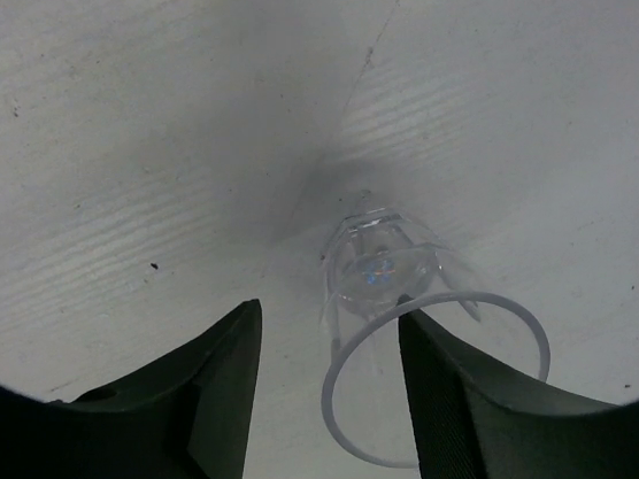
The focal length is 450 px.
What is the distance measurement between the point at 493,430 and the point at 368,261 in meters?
0.11

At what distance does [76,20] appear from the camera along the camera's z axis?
13.1 centimetres

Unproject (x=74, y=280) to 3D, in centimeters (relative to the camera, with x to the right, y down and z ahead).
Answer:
(-9.1, 1.5, 16.9)

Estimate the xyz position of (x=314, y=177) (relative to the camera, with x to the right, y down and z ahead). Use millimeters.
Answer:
(-2, -22, 162)

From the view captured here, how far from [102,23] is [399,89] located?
3.65 inches

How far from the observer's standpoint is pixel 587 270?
19.8cm

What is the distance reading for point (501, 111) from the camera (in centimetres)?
15.9

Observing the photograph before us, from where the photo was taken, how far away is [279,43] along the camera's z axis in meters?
0.14

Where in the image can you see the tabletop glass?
(385, 272)

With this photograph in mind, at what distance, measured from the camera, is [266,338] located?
0.633 feet

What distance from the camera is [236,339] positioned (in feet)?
0.37

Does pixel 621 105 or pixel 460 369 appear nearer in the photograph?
pixel 460 369

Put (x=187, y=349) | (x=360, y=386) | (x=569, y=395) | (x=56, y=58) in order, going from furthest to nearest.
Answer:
(x=360, y=386) → (x=56, y=58) → (x=187, y=349) → (x=569, y=395)

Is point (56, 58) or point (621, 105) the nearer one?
point (56, 58)

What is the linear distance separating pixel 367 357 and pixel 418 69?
0.409 ft

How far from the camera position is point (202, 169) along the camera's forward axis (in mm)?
156

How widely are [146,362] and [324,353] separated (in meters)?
0.08

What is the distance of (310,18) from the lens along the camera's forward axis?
0.14m
